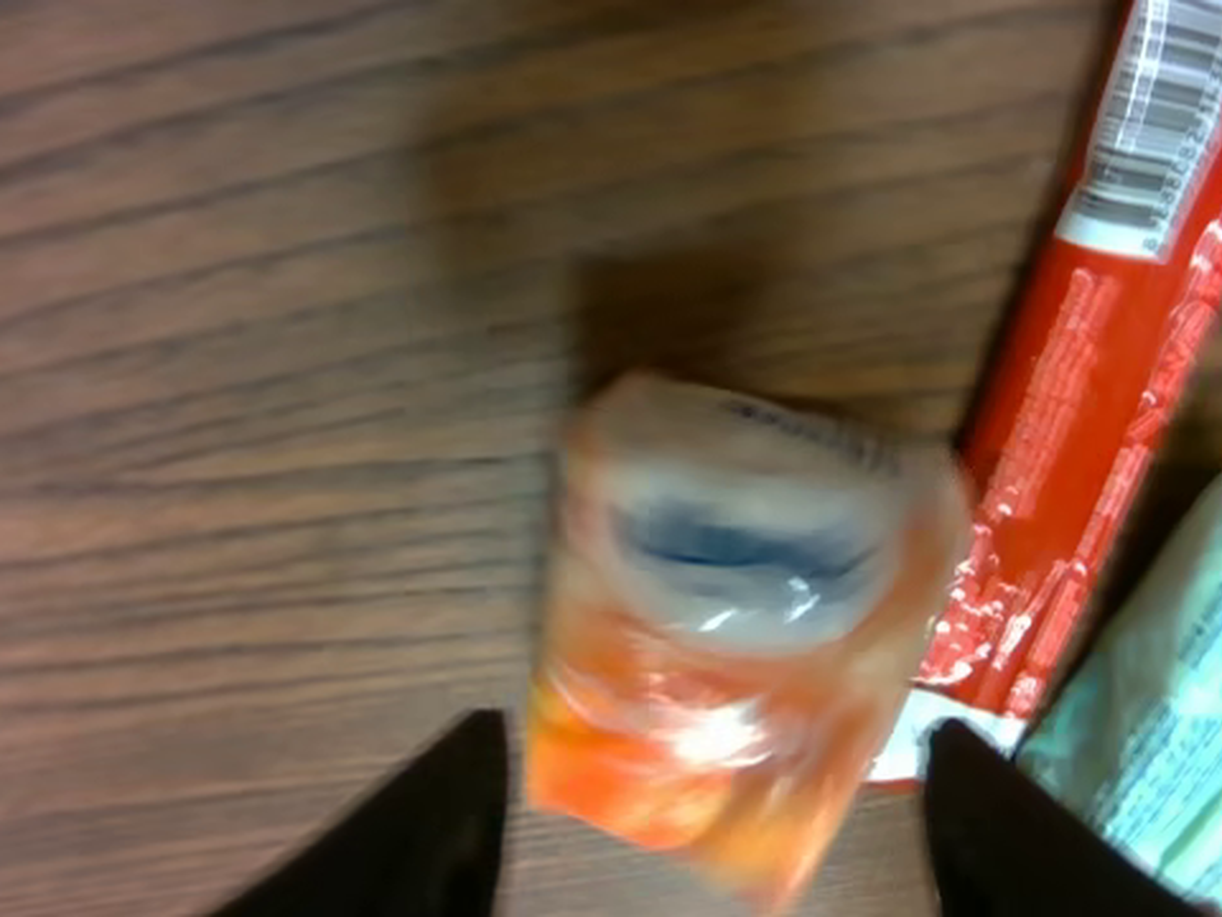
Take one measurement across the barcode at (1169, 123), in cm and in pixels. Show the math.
Physical span ≈ 1.5 cm
Opposite edges: (1103, 101), (1219, 140)
Apparent span = √((1219 - 1103)² + (140 - 101)²) = 122 px
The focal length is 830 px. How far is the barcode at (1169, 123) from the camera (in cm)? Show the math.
Distance = focal length × physical span / apparent span = 830 × 1.5 / 122 = 10.2 cm
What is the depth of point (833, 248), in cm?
11.7
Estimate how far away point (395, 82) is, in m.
0.100
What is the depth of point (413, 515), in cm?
13.3
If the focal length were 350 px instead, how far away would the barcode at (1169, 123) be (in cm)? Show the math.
Distance = focal length × physical span / apparent span = 350 × 1.5 / 122 = 4.3 cm
